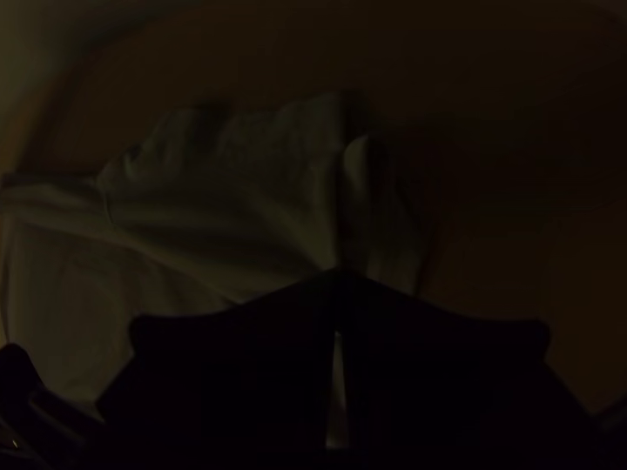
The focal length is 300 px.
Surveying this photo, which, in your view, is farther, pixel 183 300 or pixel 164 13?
pixel 164 13

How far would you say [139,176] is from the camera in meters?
0.183

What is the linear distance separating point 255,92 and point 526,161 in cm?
20.1

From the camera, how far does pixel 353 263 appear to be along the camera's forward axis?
14.5cm

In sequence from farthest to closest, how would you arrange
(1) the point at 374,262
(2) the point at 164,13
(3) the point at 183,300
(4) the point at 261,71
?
(2) the point at 164,13, (4) the point at 261,71, (3) the point at 183,300, (1) the point at 374,262

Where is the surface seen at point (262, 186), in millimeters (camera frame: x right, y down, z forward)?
(-28, -26, 161)

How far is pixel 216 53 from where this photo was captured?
0.734ft

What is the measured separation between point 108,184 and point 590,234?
355 mm

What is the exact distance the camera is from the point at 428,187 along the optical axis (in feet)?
0.556

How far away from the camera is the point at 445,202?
16.7 cm

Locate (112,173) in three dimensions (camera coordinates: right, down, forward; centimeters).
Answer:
(-15.9, -4.2, 19.3)

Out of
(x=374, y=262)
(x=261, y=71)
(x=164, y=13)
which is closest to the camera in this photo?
(x=374, y=262)

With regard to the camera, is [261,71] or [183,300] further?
[261,71]

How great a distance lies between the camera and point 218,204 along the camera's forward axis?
16.6 centimetres

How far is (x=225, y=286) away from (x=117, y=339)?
117mm

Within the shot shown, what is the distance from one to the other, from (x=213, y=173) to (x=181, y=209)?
0.030 m

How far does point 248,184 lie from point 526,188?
0.566 ft

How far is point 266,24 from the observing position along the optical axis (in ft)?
0.711

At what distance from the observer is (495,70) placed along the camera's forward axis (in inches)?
6.58

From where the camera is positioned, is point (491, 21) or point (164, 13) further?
point (164, 13)

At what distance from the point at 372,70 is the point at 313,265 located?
0.469 ft

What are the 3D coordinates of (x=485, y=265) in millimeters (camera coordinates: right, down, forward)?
(102, 21, 158)

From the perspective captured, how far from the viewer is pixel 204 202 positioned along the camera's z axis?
16.8 centimetres
